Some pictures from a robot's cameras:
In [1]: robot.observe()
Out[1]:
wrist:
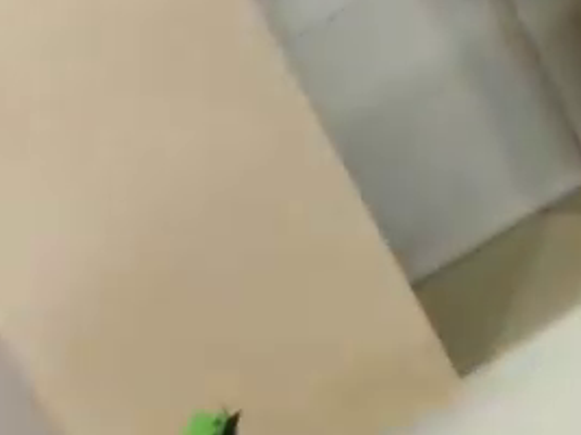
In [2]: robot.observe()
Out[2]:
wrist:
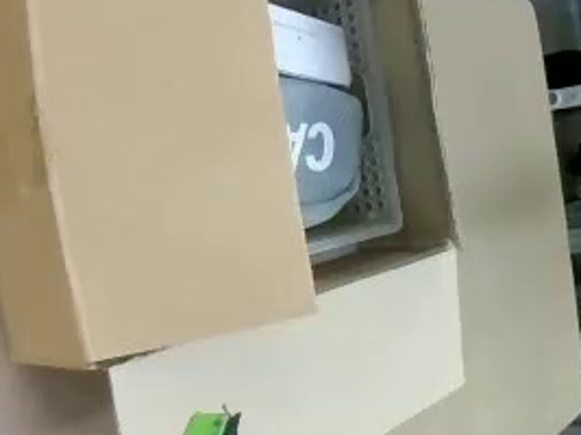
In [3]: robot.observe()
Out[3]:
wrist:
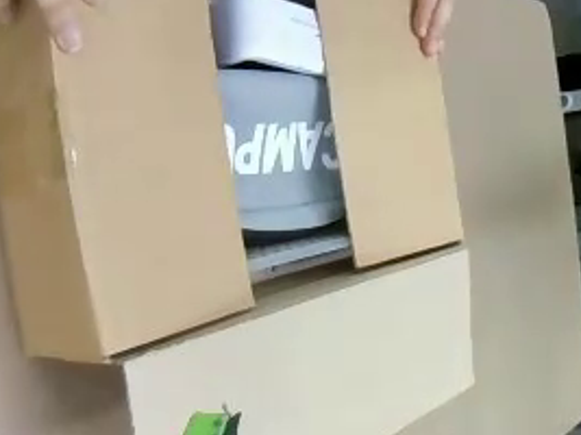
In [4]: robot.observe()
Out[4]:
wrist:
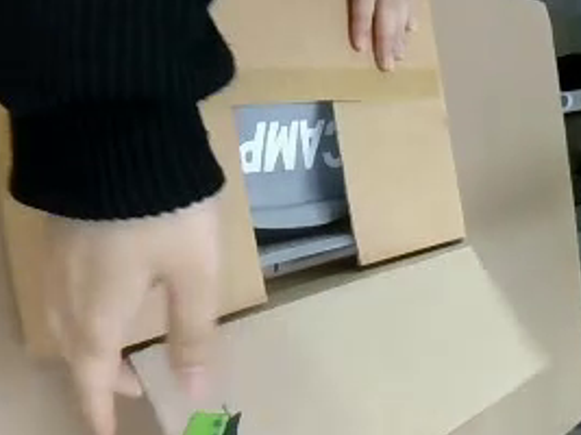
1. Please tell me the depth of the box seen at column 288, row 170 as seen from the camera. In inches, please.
The box seen at column 288, row 170 is at a depth of 21.0 in.
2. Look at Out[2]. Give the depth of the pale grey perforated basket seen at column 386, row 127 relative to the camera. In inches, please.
The pale grey perforated basket seen at column 386, row 127 is at a depth of 25.9 in.
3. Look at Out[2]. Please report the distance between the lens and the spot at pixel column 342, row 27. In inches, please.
As far as I can tell, the spot at pixel column 342, row 27 is 25.7 in from the camera.
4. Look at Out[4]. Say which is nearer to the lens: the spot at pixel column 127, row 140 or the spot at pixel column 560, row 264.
Looking at the spot at pixel column 127, row 140 and the spot at pixel column 560, row 264, what sits nearer the lens is the spot at pixel column 127, row 140.
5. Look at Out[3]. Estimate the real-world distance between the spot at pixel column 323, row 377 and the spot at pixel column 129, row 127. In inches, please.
From the spot at pixel column 323, row 377 to the spot at pixel column 129, row 127 it is 8.2 in.
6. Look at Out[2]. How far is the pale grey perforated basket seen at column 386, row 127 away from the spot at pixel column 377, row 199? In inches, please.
A string stretched from the pale grey perforated basket seen at column 386, row 127 to the spot at pixel column 377, row 199 would measure 2.4 in.
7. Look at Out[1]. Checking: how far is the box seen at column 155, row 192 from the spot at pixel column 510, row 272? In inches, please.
Taking depth into account, the box seen at column 155, row 192 and the spot at pixel column 510, row 272 are 5.9 in apart.
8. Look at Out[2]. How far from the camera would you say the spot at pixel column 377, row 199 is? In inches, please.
The estimated depth of the spot at pixel column 377, row 199 from the camera is 26.0 in.
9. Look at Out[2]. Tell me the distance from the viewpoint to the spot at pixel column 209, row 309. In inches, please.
The depth at the spot at pixel column 209, row 309 is 17.3 in.
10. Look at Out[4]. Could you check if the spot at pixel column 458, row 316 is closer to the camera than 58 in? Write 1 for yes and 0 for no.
1
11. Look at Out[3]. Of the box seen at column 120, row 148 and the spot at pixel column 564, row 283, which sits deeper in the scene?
Between the box seen at column 120, row 148 and the spot at pixel column 564, row 283, the one lying at greater depth is the spot at pixel column 564, row 283.
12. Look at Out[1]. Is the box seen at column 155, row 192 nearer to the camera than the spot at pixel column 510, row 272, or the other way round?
Of the box seen at column 155, row 192 and the spot at pixel column 510, row 272, the one nearer the lens is the box seen at column 155, row 192.
